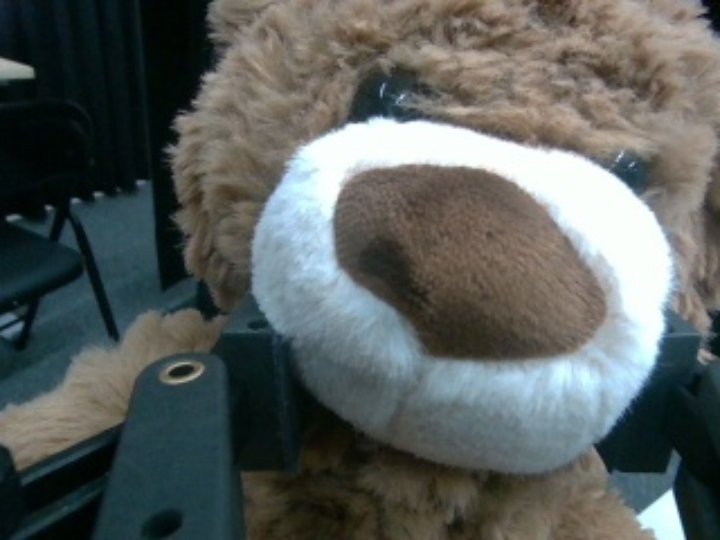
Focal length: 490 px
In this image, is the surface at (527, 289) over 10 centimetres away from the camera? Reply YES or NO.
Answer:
NO
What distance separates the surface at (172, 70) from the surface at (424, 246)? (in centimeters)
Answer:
About 130.4 centimetres
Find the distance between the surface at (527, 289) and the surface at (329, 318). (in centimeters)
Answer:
About 2.8 centimetres
